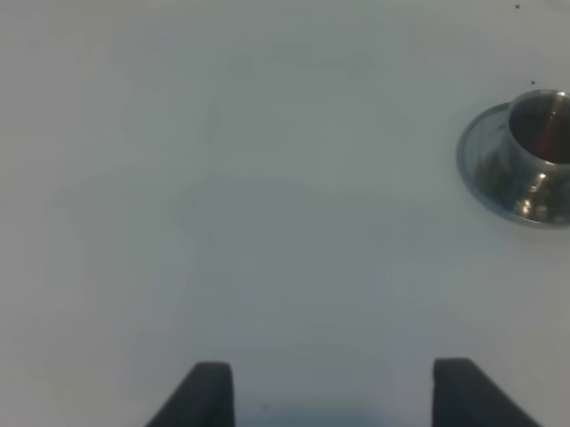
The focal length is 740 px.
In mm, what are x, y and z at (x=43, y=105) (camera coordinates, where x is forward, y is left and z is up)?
(454, 145, 65)

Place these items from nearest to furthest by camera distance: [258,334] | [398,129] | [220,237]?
[258,334]
[220,237]
[398,129]

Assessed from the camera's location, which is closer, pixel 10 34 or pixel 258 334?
pixel 258 334

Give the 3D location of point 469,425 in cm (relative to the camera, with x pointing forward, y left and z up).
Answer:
(9.9, -2.4, -2.8)

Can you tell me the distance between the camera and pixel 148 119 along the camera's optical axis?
44.9 centimetres

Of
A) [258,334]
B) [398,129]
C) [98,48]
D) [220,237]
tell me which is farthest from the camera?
[98,48]

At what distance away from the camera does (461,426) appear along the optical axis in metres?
0.102

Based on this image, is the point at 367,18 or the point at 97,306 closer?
the point at 97,306

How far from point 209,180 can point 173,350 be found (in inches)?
4.08

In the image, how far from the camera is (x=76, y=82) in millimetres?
464

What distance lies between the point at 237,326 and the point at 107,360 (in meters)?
0.064

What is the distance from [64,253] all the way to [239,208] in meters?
0.094

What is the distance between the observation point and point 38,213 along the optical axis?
0.410 m

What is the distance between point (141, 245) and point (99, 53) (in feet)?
0.492

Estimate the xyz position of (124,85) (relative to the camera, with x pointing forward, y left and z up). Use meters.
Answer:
(0.464, 0.100, 0.080)

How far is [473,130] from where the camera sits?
43.5 centimetres

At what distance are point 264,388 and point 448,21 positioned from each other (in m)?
0.288

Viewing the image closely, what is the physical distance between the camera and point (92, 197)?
0.416m

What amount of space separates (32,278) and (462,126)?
0.259 meters

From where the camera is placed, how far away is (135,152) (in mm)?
434

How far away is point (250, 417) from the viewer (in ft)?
1.133

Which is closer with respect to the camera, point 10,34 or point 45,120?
point 45,120

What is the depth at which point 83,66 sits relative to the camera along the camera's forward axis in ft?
1.551
